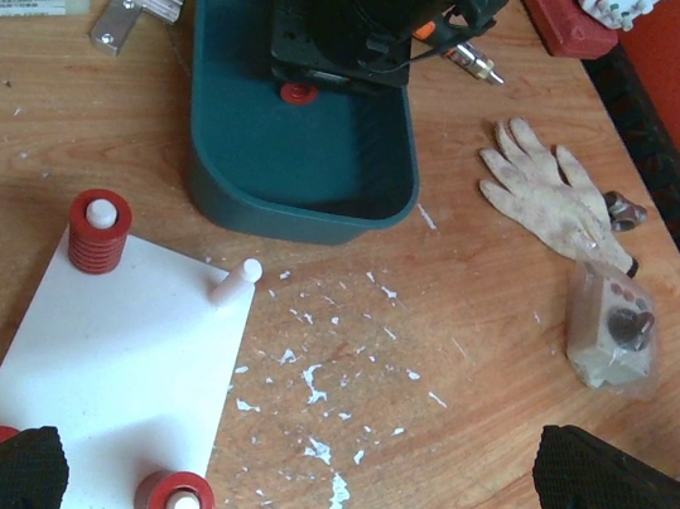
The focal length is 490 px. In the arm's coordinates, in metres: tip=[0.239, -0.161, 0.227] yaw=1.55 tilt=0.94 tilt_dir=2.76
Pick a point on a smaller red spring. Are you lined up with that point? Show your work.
Smaller red spring: at (93, 248)
Going straight down, the gripper lands at: (152, 472)
Error right in the image: about -0.043 m
Error up in the image: about 0.106 m
Image right, in the arm's axes = (cos(yaw), sin(yaw)) = (cos(1.55), sin(1.55)) = (0.021, 1.000)
Image up, in the arm's axes = (-sin(yaw), cos(yaw)) = (-1.000, 0.021)
Move = error right * image right + error up * image up = -0.043 * (0.021, 1.000) + 0.106 * (-1.000, 0.021) = (-0.107, -0.041) m
New position = tip + move = (0.239, -0.161) + (-0.107, -0.041) = (0.132, -0.202) m
Distance to move = sqrt((-0.107)^2 + (-0.041)^2) = 0.115 m
Lined up (within 0.02 m)? 0.115 >= 0.02, so no
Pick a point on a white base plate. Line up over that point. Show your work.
White base plate: at (119, 359)
Going straight down, the gripper lands at: (152, 472)
Error right in the image: about -0.020 m
Error up in the image: about 0.060 m
Image right, in the arm's axes = (cos(yaw), sin(yaw)) = (cos(1.55), sin(1.55)) = (0.021, 1.000)
Image up, in the arm's axes = (-sin(yaw), cos(yaw)) = (-1.000, 0.021)
Move = error right * image right + error up * image up = -0.020 * (0.021, 1.000) + 0.060 * (-1.000, 0.021) = (-0.060, -0.019) m
New position = tip + move = (0.239, -0.161) + (-0.060, -0.019) = (0.179, -0.180) m
Distance to move = sqrt((-0.060)^2 + (-0.019)^2) = 0.063 m
Already lined up (within 0.02 m)? 0.063 >= 0.02, so no
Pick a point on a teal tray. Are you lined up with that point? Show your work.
Teal tray: at (324, 170)
Going straight down, the gripper lands at: (152, 472)
Error right in the image: about 0.117 m
Error up in the image: about 0.229 m
Image right, in the arm's axes = (cos(yaw), sin(yaw)) = (cos(1.55), sin(1.55)) = (0.021, 1.000)
Image up, in the arm's axes = (-sin(yaw), cos(yaw)) = (-1.000, 0.021)
Move = error right * image right + error up * image up = 0.117 * (0.021, 1.000) + 0.229 * (-1.000, 0.021) = (-0.227, 0.122) m
New position = tip + move = (0.239, -0.161) + (-0.227, 0.122) = (0.012, -0.039) m
Distance to move = sqrt((-0.227)^2 + 0.122^2) = 0.258 m
Lined up (within 0.02 m)? 0.258 >= 0.02, so no
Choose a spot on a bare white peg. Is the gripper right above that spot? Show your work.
Bare white peg: at (249, 271)
Going straight down, the gripper lands at: (152, 472)
Error right in the image: about 0.035 m
Error up in the image: about 0.099 m
Image right, in the arm's axes = (cos(yaw), sin(yaw)) = (cos(1.55), sin(1.55)) = (0.021, 1.000)
Image up, in the arm's axes = (-sin(yaw), cos(yaw)) = (-1.000, 0.021)
Move = error right * image right + error up * image up = 0.035 * (0.021, 1.000) + 0.099 * (-1.000, 0.021) = (-0.098, 0.037) m
New position = tip + move = (0.239, -0.161) + (-0.098, 0.037) = (0.141, -0.124) m
Distance to move = sqrt((-0.098)^2 + 0.037^2) = 0.105 m
Lined up (within 0.02 m)? 0.105 >= 0.02, so no
